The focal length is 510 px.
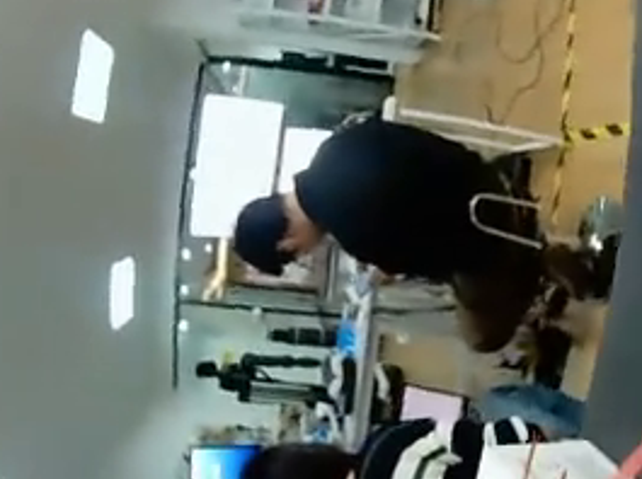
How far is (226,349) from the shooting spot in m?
6.143

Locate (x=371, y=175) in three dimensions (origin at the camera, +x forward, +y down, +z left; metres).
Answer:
(1.237, -0.157, -0.122)

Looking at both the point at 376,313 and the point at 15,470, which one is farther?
the point at 15,470

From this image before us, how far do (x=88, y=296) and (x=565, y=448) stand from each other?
393.2cm

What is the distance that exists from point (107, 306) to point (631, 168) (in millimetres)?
4356

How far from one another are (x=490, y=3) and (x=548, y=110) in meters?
1.249

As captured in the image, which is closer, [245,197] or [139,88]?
[245,197]

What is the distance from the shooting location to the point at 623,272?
389mm

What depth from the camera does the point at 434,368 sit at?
3543 millimetres

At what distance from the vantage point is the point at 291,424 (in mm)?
5150

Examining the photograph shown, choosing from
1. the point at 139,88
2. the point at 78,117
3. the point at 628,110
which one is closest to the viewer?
the point at 628,110

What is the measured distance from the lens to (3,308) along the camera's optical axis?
8.103ft

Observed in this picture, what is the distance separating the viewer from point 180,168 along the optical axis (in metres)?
5.846

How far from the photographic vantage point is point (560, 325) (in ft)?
5.898

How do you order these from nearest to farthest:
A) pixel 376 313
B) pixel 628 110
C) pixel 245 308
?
1. pixel 628 110
2. pixel 376 313
3. pixel 245 308

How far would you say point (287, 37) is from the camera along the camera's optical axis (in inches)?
179.26

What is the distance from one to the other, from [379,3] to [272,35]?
1035 millimetres

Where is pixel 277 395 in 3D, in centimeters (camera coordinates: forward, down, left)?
(400.4, 125.8, 36.6)

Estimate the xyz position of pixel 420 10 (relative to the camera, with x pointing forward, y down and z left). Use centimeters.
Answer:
(421.1, -207.6, -84.4)

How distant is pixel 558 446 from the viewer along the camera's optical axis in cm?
38.5

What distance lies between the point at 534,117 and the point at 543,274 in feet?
3.344

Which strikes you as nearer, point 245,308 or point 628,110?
point 628,110

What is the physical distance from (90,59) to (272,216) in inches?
107.03
